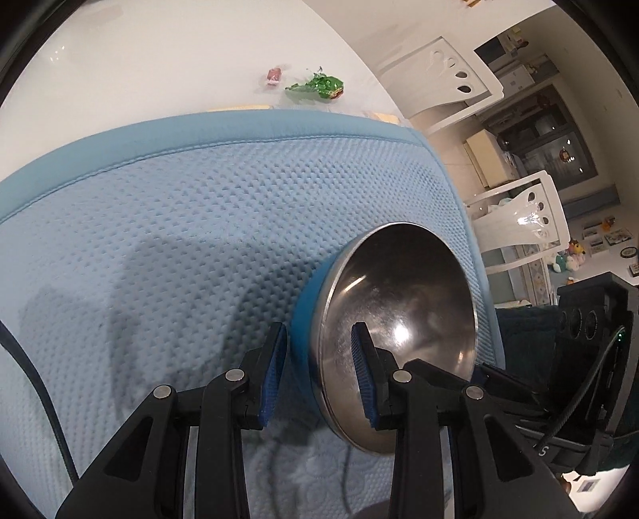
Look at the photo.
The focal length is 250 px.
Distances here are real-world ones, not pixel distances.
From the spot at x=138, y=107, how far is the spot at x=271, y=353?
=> 0.203 metres
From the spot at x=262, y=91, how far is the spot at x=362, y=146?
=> 0.110 metres
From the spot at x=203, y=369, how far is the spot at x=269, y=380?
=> 0.060 metres
